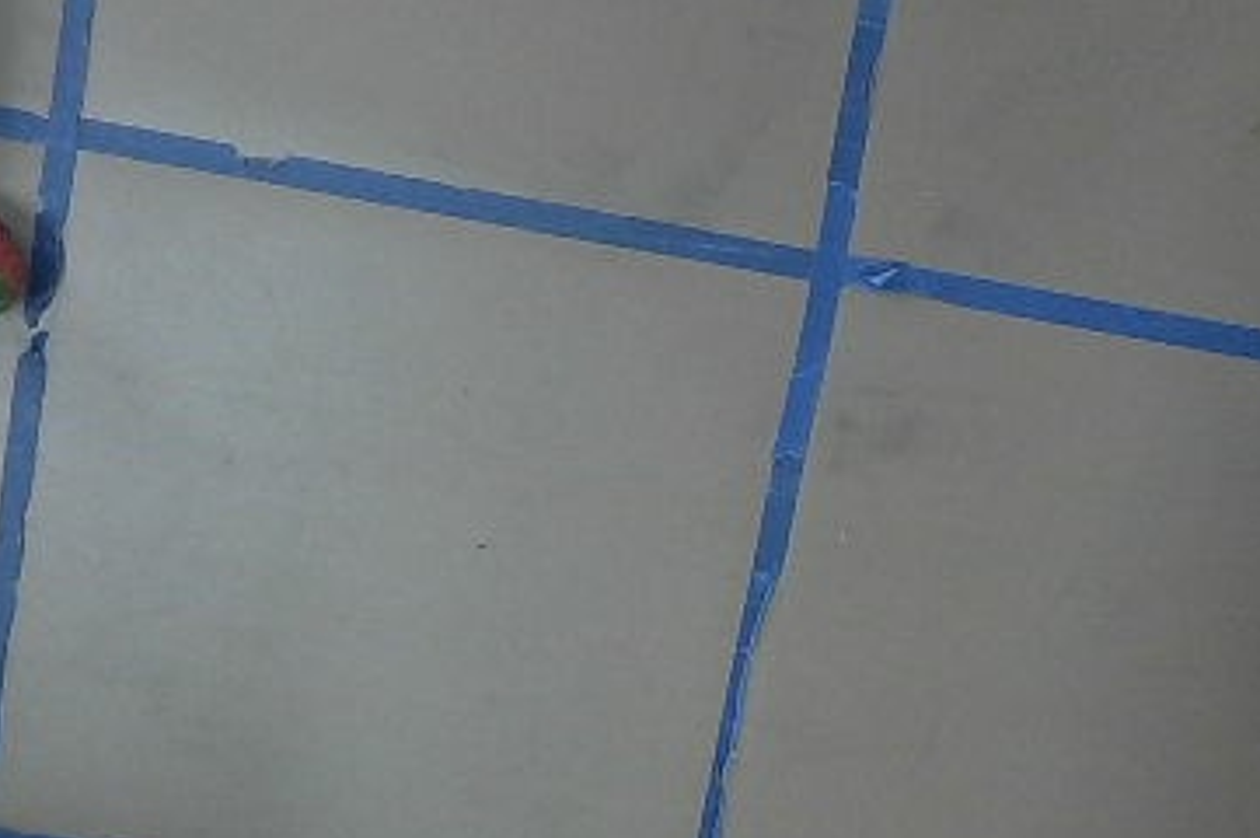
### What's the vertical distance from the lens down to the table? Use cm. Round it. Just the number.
51

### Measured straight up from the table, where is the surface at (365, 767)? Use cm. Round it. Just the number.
0

